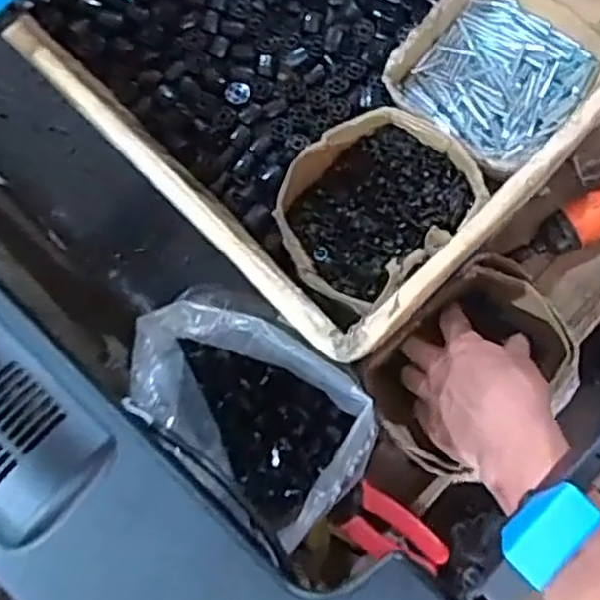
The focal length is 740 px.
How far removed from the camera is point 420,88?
63.0cm

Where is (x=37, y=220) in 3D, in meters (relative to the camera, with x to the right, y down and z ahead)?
(-0.263, -0.086, 0.778)

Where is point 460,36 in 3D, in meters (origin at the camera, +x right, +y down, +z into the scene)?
(0.149, -0.244, 0.640)

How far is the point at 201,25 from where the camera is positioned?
67.6 cm

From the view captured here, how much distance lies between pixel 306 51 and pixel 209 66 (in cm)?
9.2

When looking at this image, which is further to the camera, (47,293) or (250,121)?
(47,293)

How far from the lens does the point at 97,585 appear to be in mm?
455

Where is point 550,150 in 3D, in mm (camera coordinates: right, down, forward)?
(171, -103, 478)

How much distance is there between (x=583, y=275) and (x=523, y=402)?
0.784ft

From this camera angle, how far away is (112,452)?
0.455 meters

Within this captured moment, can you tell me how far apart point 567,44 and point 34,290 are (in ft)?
1.854

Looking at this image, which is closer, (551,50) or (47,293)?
(551,50)

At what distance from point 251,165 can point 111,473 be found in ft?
1.016

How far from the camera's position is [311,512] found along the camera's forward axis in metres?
0.538

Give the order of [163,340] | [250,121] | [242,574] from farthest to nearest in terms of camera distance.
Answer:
[250,121] → [163,340] → [242,574]

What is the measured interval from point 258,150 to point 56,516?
0.347 m

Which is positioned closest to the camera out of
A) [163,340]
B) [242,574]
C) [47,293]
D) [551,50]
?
[242,574]

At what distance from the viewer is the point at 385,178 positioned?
0.637 m

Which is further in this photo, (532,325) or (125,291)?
(125,291)

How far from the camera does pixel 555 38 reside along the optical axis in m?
0.608

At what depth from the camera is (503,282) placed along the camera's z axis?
633 millimetres

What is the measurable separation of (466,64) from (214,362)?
34.3 centimetres

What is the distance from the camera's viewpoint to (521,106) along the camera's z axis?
618mm
